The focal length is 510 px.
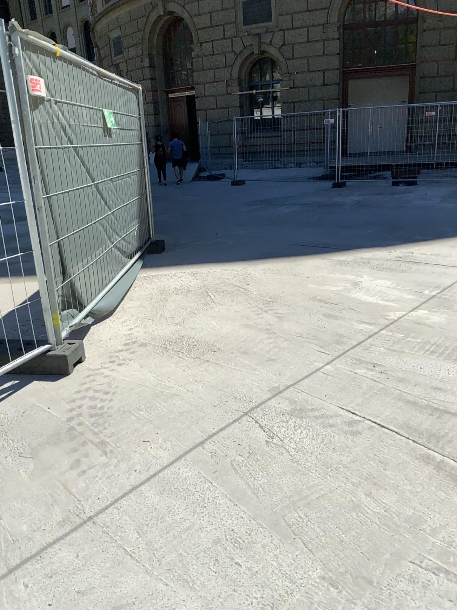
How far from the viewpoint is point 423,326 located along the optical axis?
3742 mm

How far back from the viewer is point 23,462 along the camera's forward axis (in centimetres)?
233

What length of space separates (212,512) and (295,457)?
1.59ft

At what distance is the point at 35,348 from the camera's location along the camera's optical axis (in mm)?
3486

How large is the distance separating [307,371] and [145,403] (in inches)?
39.2

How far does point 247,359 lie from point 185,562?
165 centimetres

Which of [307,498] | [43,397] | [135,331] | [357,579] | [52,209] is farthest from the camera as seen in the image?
[135,331]

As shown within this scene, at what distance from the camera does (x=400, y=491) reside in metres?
2.04

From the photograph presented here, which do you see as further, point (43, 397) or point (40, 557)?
point (43, 397)

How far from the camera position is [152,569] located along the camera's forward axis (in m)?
1.72

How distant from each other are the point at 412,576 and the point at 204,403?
138cm

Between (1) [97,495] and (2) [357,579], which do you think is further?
(1) [97,495]

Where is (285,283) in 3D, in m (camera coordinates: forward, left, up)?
(4.88, -0.54, 0.19)

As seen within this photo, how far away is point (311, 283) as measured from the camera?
4.86m

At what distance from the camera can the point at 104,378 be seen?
10.1 feet

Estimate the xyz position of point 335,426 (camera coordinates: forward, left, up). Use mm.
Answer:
(2494, -522, -606)

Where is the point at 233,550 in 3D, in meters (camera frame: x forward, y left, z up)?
(1.78, -0.01, -0.87)

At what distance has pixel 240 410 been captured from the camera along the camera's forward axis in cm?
268

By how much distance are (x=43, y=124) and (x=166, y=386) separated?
1.80 m

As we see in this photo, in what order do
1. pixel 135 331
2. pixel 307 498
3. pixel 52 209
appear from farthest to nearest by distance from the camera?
pixel 135 331 > pixel 52 209 > pixel 307 498

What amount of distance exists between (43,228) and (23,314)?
1127 millimetres

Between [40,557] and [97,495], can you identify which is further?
[97,495]

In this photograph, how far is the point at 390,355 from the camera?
3287 millimetres
